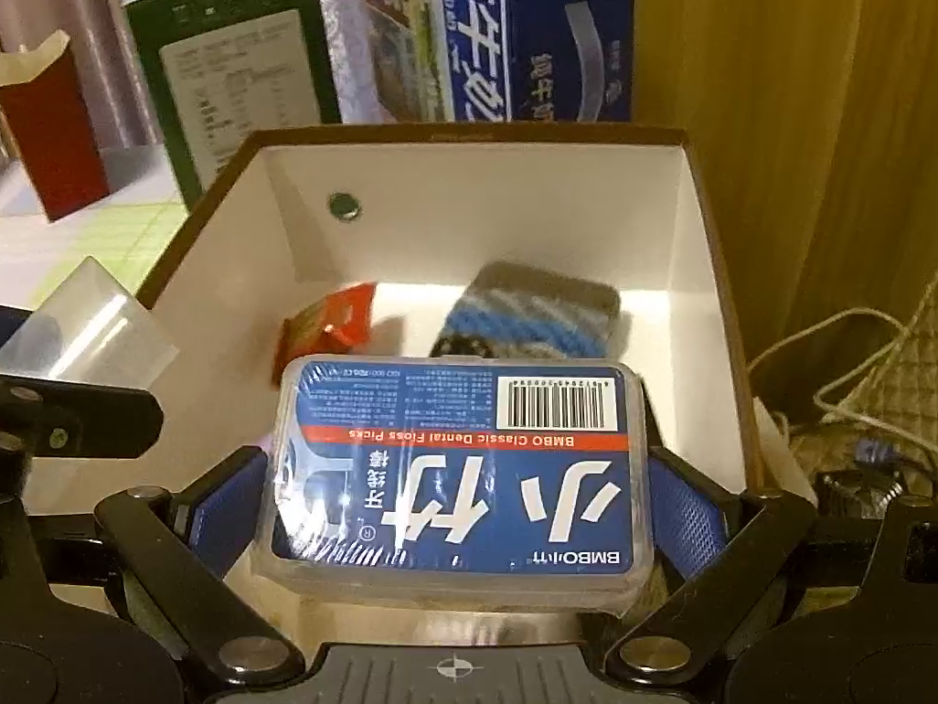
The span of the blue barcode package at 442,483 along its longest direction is 7.0 centimetres.
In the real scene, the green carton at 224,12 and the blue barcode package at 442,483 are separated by 36.4 centimetres, point to point.
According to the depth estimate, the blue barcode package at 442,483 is 12.0 centimetres from the camera.
